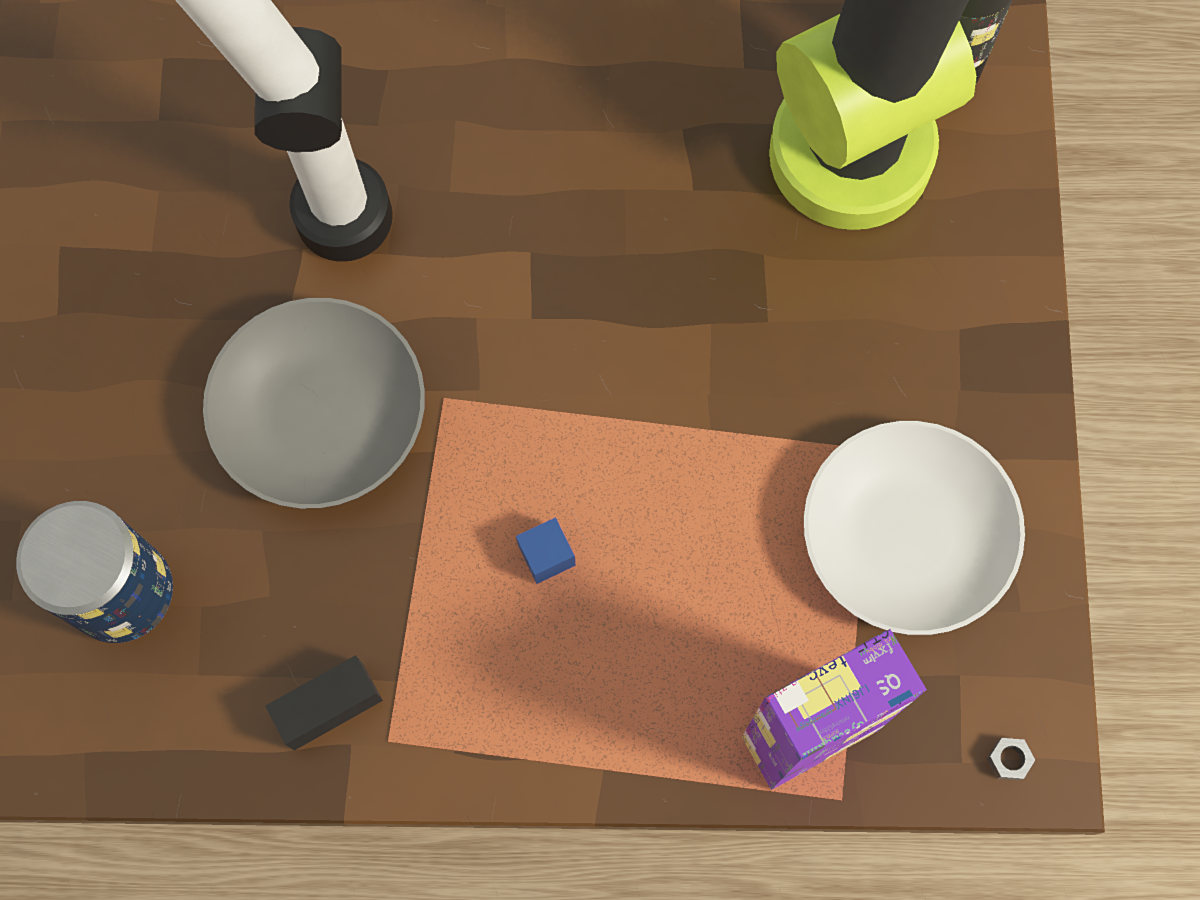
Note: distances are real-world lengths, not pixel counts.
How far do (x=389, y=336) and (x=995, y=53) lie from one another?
0.51m

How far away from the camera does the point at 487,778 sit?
3.749ft

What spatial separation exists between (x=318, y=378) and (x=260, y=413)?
0.05 metres

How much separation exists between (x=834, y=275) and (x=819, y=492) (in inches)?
6.83

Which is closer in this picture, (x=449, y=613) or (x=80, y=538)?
(x=80, y=538)

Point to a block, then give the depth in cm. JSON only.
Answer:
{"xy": [546, 550], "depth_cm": 115.4}

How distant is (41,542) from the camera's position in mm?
1078

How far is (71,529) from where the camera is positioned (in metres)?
1.08

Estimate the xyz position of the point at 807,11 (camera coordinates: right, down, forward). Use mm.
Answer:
(159, -336, 1305)

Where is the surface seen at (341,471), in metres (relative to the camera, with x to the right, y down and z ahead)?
(-0.182, 0.015, 1.197)

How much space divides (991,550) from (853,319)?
0.640 ft

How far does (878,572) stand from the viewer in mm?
1175

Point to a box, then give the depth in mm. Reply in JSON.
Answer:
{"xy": [831, 708], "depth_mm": 965}

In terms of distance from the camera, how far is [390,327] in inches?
47.26

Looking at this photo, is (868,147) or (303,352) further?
(303,352)

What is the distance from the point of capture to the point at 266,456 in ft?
3.94

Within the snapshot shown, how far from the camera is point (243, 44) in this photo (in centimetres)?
97.7

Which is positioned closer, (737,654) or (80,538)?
(80,538)

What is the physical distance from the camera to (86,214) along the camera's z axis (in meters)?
1.26
